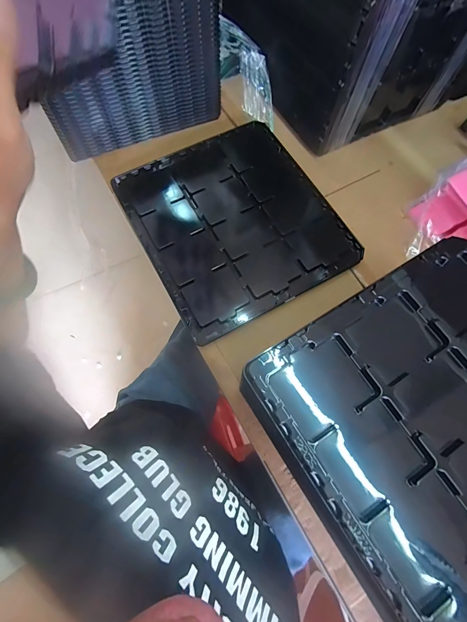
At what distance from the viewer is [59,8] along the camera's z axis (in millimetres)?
252

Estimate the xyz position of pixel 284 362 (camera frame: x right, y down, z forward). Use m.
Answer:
(0.058, 0.058, 0.342)

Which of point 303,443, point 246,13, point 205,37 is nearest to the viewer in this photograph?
point 303,443

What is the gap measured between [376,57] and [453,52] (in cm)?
21.4

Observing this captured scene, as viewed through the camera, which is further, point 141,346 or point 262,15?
point 141,346

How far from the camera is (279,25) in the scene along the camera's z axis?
570 millimetres

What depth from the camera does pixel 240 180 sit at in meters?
0.593

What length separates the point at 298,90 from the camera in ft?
1.981

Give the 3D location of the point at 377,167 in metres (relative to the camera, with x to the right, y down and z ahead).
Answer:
(0.302, -0.301, 0.637)

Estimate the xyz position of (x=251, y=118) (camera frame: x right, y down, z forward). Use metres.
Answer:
(0.038, -0.413, 0.653)

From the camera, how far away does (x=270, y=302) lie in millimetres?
515

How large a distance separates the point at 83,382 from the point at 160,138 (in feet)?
3.057

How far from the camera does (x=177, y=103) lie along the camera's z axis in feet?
1.994

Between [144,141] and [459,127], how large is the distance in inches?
27.17

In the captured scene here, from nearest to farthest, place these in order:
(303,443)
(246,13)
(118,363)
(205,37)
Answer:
(303,443) → (205,37) → (246,13) → (118,363)

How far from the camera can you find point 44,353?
3.845ft

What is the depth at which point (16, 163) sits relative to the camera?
0.616ft

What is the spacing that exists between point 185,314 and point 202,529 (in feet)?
1.027

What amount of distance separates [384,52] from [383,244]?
30.3 centimetres

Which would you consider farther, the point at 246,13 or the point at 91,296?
the point at 91,296

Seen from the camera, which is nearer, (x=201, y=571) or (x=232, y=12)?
(x=201, y=571)

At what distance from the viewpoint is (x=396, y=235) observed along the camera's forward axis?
578 mm

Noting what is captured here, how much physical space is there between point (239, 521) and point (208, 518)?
43 millimetres
